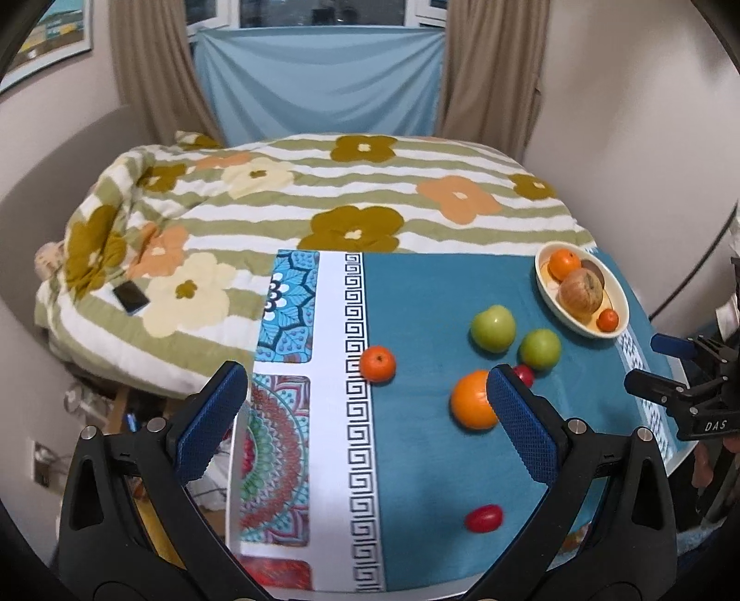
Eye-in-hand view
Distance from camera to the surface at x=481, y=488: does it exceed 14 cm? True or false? True.
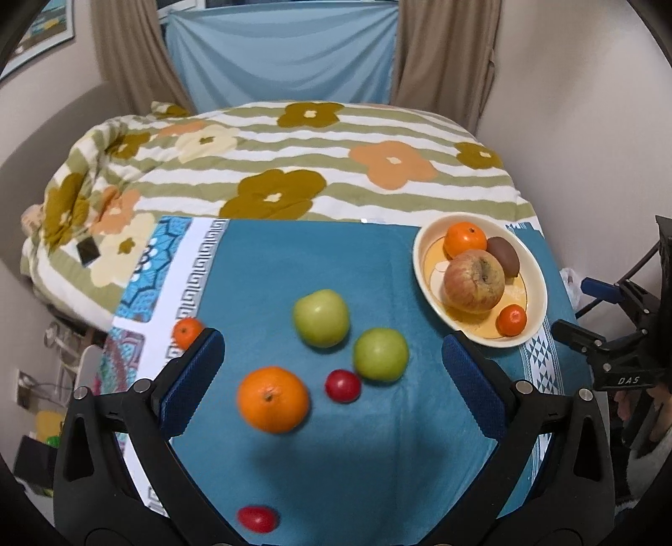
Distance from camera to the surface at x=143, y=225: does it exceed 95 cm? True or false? False.
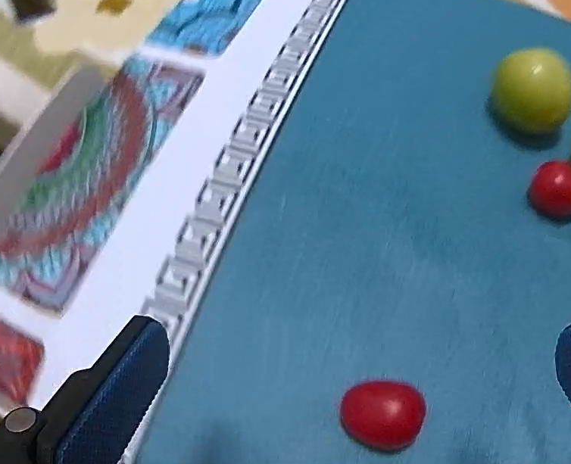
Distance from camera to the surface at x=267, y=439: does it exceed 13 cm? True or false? True.
